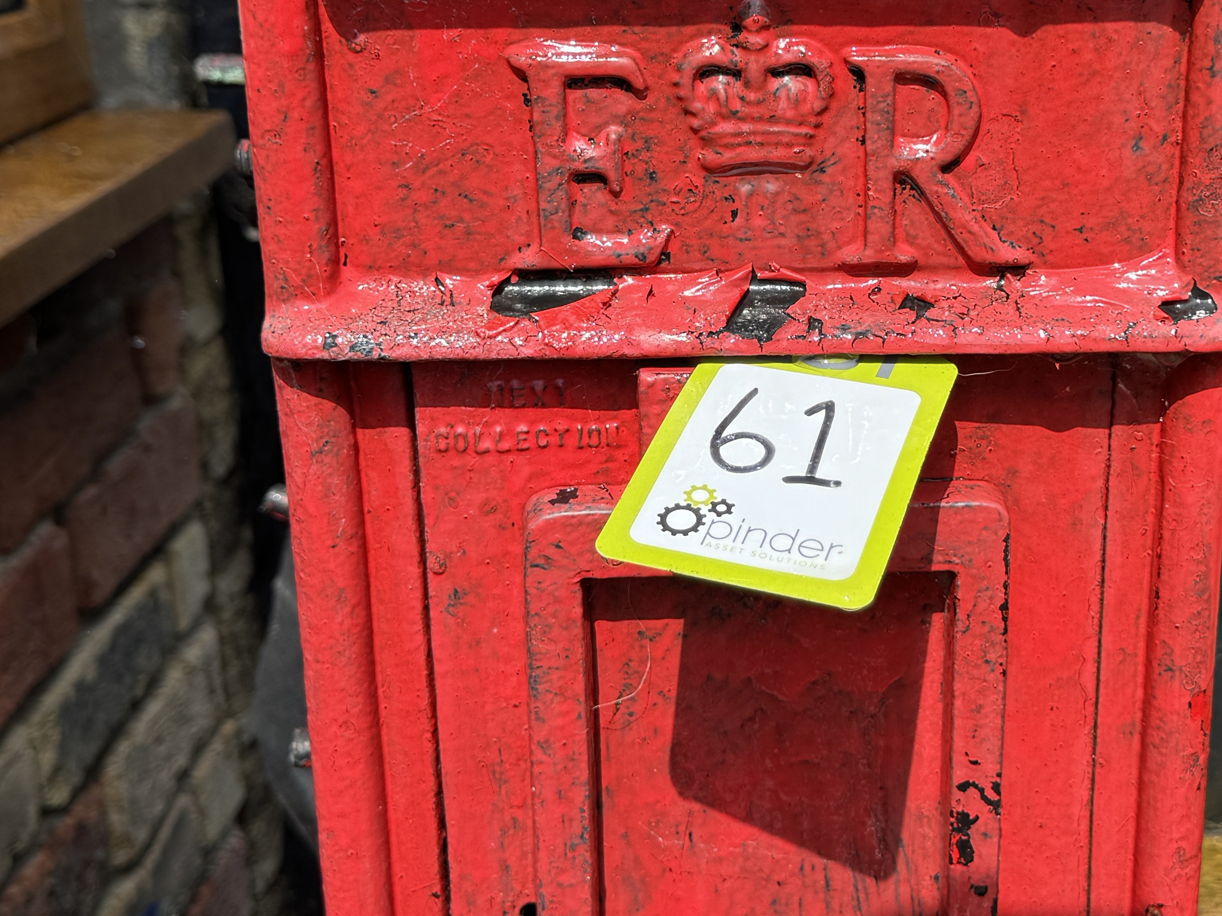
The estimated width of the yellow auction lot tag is 6.2 cm.
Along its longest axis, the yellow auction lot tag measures 9.4 cm.
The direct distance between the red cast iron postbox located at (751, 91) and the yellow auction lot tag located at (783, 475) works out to 9.6 cm.
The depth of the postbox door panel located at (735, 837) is 52.9 cm.
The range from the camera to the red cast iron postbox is 45.9 cm.
